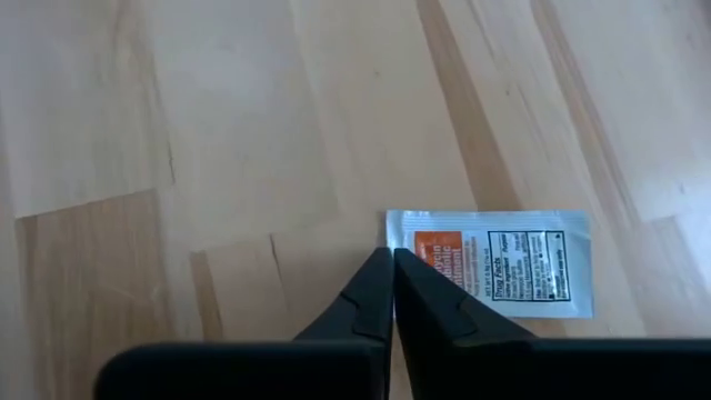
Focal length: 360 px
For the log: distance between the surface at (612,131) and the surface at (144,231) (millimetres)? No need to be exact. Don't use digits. One hundred thirty-two millimetres.
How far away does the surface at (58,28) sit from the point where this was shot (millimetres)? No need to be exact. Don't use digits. Eighty-six millimetres.
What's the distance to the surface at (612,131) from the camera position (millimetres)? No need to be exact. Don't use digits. One hundred six millimetres.
